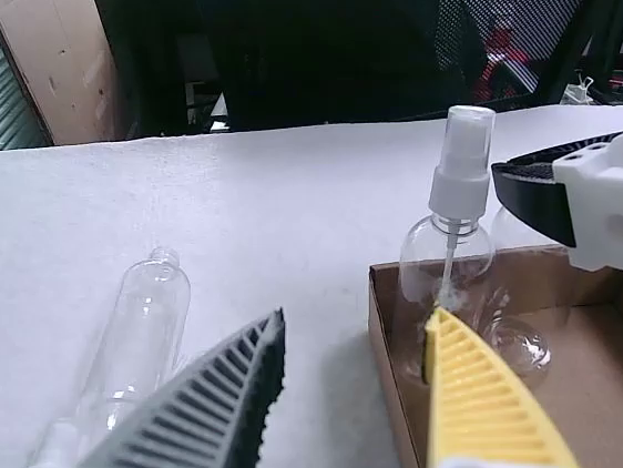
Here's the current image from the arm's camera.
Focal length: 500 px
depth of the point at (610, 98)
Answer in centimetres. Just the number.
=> 184.4
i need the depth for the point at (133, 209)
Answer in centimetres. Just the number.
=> 40.1
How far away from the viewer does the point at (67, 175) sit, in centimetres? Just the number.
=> 44.0
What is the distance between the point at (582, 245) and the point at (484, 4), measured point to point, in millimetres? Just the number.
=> 461
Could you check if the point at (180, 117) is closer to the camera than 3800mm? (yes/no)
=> yes
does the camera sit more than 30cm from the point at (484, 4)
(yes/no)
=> yes
